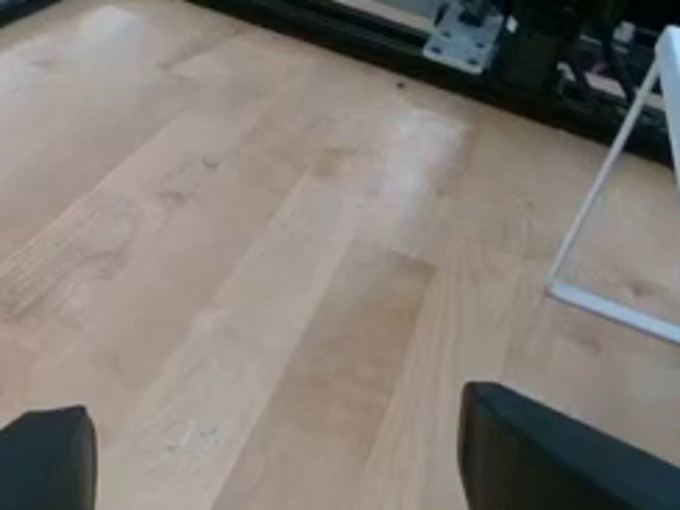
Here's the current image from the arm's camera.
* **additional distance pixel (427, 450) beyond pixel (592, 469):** 12.3in
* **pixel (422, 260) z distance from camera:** 20.9in
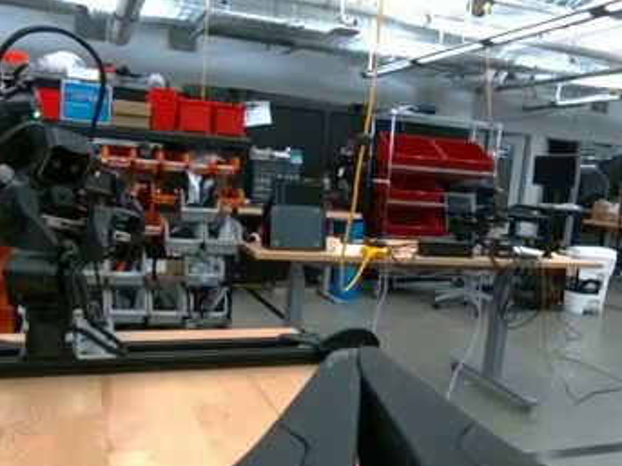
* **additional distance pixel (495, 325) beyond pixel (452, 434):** 121.1in
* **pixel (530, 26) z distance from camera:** 197.6in
